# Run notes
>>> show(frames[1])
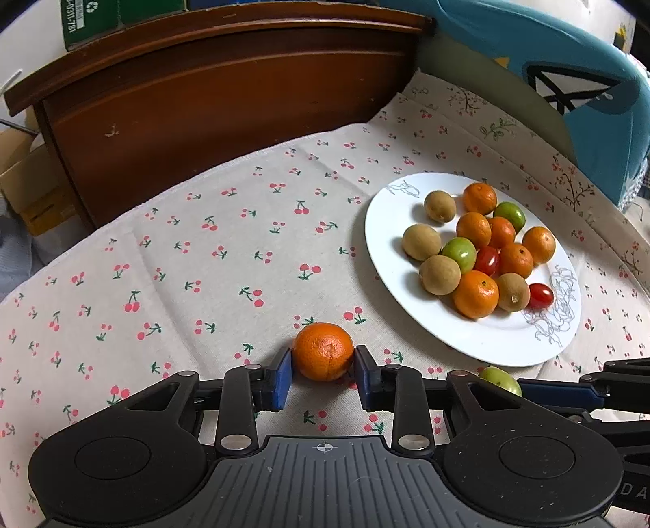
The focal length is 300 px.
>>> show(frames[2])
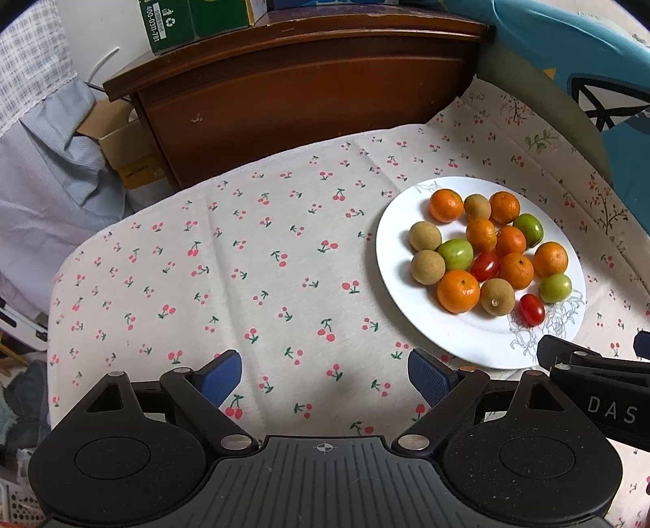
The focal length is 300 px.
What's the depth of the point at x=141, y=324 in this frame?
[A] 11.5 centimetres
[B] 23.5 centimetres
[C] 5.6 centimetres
B
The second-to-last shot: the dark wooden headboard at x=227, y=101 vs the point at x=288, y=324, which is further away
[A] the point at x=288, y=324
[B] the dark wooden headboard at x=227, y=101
B
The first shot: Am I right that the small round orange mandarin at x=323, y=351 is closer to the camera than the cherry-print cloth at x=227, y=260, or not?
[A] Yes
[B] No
A
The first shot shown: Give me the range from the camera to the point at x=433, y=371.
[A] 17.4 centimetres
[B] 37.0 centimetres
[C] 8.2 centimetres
A
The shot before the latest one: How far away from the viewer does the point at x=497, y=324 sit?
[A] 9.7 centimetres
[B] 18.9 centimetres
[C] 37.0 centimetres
B
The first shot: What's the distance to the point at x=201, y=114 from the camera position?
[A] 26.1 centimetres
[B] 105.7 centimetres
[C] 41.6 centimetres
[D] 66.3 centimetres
A
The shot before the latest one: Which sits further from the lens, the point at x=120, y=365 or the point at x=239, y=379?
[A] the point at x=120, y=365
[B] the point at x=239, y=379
A
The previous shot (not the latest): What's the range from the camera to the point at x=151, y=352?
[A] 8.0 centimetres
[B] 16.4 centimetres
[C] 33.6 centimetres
B
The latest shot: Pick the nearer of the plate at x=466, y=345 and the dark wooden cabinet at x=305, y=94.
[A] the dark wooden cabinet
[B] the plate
B
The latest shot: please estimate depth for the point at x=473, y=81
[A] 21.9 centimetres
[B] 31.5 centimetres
B
